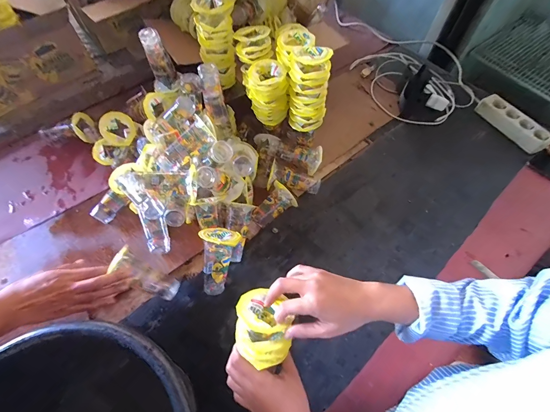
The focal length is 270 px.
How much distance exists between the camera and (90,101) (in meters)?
0.801

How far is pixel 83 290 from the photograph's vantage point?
17.28 inches

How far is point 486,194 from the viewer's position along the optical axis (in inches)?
27.51

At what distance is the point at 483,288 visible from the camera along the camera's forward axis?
338mm

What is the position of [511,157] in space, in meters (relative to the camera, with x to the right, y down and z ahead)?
(0.653, -0.134, 0.756)

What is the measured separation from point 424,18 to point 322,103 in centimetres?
80.0

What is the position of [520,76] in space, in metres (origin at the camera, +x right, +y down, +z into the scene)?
(0.922, -0.485, 1.030)

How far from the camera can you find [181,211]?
1.837ft

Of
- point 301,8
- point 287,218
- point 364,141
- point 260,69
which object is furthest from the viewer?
point 301,8

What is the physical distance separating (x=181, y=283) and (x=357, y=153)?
21.28 inches

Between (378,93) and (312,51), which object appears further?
(378,93)

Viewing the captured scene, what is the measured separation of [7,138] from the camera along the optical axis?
72.7 cm

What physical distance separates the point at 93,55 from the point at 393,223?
1028 mm

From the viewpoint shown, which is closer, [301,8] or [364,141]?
[364,141]

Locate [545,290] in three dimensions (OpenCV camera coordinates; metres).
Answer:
(0.284, 0.089, 0.288)

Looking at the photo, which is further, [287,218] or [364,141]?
[364,141]

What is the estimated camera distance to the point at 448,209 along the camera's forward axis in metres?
0.670

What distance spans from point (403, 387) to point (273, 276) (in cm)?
30.1

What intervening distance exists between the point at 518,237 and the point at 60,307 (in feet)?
3.009

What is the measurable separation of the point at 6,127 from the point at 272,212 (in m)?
0.751

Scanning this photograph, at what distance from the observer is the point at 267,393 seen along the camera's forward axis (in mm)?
340

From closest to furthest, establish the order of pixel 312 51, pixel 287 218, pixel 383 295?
pixel 383 295 < pixel 312 51 < pixel 287 218

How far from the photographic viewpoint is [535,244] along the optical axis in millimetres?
613
